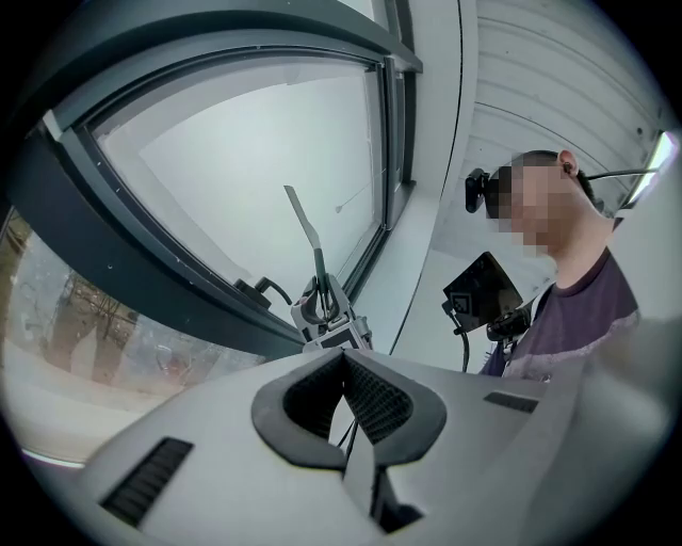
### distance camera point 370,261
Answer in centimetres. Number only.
90.7

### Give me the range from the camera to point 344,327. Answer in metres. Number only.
0.216

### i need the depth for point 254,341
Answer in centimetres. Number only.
36.4

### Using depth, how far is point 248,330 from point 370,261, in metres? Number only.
0.713

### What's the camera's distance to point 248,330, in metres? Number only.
0.338

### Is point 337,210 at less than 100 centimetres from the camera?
Yes

